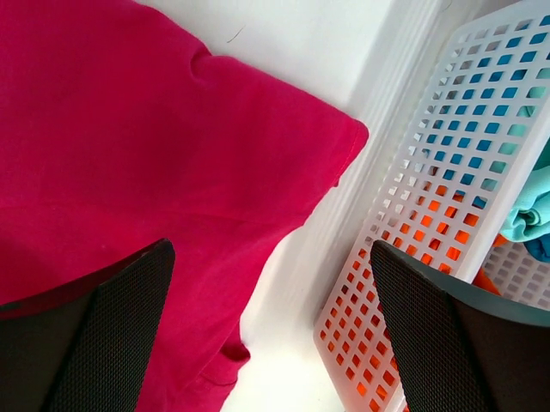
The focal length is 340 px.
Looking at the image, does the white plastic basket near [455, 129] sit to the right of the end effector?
Yes
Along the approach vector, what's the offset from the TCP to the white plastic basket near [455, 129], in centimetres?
9.5cm
